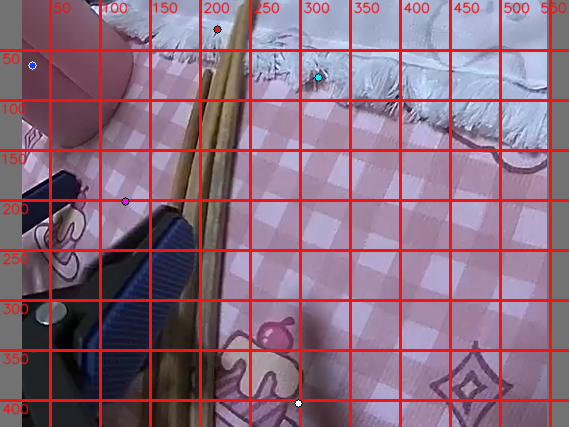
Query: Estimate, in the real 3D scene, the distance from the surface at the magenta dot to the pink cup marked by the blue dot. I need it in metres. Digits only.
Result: 0.085
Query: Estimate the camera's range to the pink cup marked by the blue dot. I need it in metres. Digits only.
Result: 0.205
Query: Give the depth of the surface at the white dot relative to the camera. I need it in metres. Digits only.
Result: 0.160
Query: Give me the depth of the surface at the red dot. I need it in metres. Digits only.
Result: 0.228
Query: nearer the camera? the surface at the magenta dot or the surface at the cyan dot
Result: surface at the cyan dot
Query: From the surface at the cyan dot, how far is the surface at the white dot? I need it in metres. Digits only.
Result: 0.132
